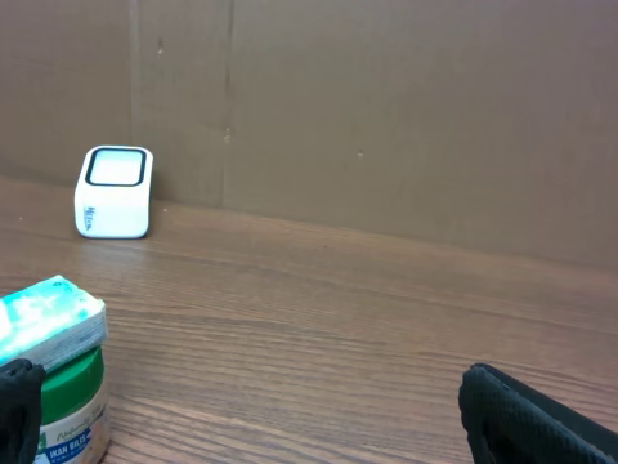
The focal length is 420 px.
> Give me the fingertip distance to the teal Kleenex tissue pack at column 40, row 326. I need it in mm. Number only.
166
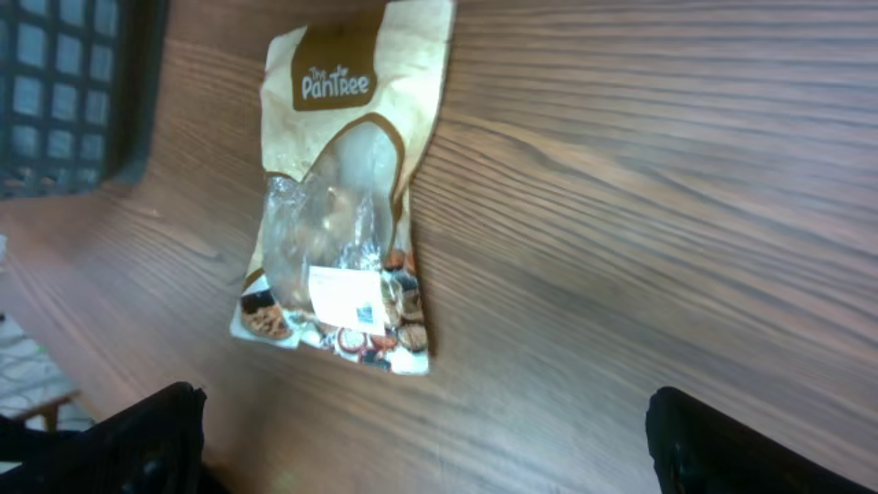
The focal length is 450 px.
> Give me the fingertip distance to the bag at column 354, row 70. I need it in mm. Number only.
237
